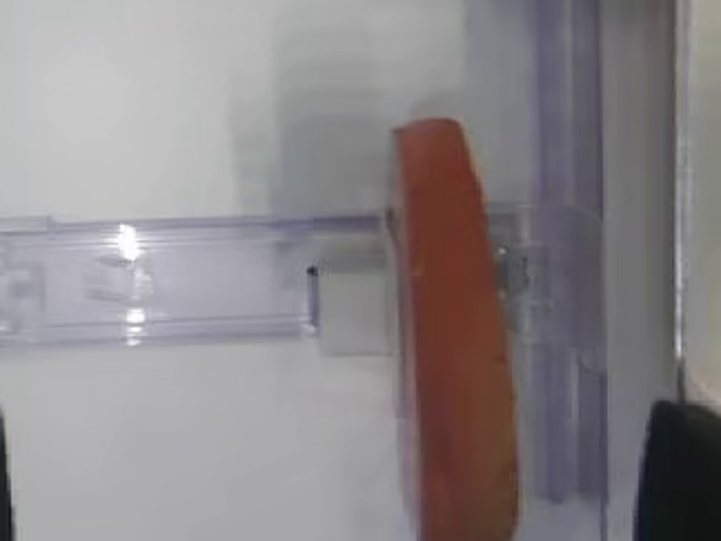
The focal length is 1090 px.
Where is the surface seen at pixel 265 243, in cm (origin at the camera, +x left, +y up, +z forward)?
(2.6, 0.7, 29.3)

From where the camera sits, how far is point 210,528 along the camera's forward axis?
31.5cm

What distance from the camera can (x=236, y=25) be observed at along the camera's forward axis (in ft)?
0.915

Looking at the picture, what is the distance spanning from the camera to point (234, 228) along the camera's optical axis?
292 mm

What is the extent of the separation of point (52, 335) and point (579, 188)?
14.9 centimetres

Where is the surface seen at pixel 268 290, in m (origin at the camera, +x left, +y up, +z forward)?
(0.025, -0.005, 0.297)

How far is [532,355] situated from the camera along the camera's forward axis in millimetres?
305

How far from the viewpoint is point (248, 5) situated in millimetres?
278

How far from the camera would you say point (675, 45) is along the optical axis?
0.919 feet

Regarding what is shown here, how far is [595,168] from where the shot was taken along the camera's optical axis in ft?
0.953

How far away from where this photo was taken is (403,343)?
22.7cm

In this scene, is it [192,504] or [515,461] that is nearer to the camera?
[515,461]

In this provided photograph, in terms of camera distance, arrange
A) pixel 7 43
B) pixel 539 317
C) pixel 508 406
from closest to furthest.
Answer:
pixel 508 406 → pixel 7 43 → pixel 539 317

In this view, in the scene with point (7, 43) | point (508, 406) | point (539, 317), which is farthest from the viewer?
point (539, 317)

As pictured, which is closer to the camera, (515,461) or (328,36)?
(515,461)

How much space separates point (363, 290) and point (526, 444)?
0.283ft

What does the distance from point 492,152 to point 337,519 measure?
0.113 meters

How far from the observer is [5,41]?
278mm

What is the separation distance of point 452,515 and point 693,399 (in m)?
0.122

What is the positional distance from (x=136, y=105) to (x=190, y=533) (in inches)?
4.83

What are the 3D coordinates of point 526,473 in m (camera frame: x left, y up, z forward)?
(-0.047, -0.057, 0.315)

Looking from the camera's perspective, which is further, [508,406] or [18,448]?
[18,448]

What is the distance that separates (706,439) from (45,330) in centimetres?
22.5
